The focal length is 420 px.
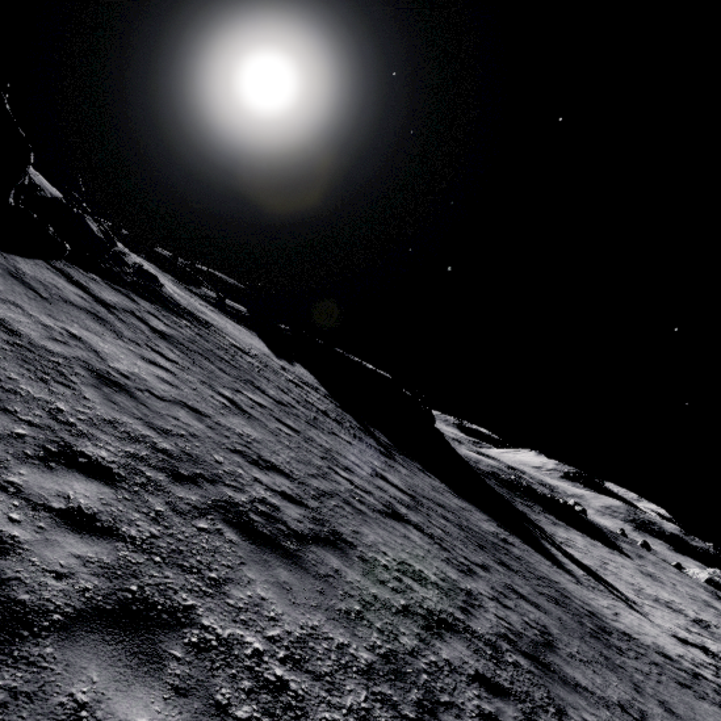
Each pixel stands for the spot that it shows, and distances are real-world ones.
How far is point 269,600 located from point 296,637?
499 millimetres

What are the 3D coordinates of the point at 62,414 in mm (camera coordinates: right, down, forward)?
(-4046, 743, 5492)

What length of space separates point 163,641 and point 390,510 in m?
8.39

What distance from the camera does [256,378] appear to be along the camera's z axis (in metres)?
16.5

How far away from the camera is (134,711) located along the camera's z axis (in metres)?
2.69

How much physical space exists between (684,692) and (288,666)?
14.6 meters

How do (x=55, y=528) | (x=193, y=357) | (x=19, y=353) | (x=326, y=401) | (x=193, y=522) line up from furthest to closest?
1. (x=326, y=401)
2. (x=193, y=357)
3. (x=19, y=353)
4. (x=193, y=522)
5. (x=55, y=528)

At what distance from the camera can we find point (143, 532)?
4.36 metres

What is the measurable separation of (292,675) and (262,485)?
3.84 metres

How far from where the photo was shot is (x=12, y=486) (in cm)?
381

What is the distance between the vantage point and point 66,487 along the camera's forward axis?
425 cm

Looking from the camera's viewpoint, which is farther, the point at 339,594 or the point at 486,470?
the point at 486,470

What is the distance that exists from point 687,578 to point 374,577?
232ft

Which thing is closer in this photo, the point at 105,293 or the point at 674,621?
the point at 105,293

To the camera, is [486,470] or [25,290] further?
[486,470]

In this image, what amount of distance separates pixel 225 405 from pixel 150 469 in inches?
199

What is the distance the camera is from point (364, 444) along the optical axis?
18.1m

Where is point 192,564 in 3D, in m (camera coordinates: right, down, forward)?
(-1.82, 2.21, 4.38)

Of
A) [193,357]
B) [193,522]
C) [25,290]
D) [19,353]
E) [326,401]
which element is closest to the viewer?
[193,522]

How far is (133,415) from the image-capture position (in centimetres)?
678

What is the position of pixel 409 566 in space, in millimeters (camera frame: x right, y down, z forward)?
(946, 4111, 8224)

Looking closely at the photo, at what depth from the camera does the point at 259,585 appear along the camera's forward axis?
4.77 meters

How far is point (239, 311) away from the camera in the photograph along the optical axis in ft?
135
